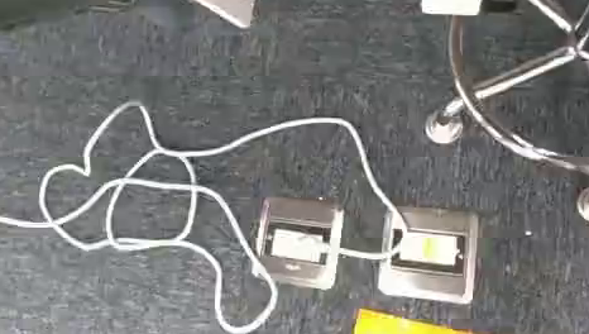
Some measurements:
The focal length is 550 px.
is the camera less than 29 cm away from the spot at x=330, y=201 no
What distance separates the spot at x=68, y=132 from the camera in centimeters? 82.2
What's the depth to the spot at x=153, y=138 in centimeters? 77.7
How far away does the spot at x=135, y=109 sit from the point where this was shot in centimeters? 80.0
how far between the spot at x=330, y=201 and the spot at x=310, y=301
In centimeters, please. 12.5
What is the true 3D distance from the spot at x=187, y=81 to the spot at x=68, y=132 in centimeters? 20.5
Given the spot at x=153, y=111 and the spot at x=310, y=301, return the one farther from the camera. spot at x=153, y=111
